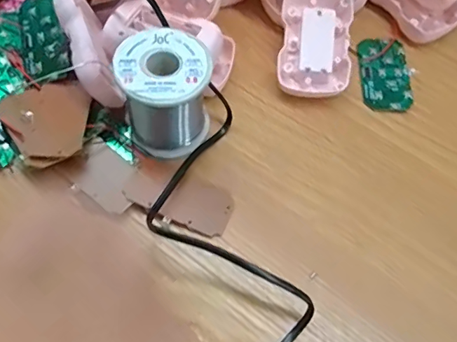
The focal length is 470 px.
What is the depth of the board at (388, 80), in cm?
37.6
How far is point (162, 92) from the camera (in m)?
0.293
